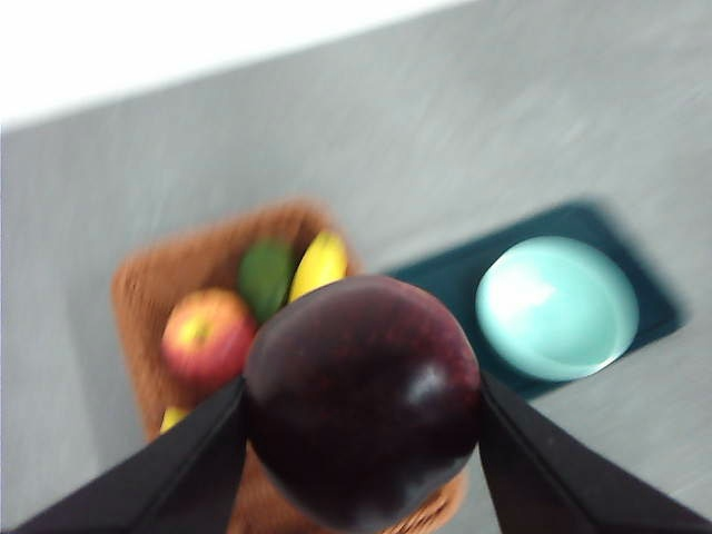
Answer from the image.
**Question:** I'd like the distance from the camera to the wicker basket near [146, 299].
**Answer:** 43.0 cm

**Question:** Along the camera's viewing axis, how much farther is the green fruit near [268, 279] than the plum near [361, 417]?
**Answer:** 33.2 cm

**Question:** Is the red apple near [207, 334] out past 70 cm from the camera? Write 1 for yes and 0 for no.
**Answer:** 0

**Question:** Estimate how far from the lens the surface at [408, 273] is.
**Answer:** 49.9 cm

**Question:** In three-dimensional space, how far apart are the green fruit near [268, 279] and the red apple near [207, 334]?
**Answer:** 6.8 cm

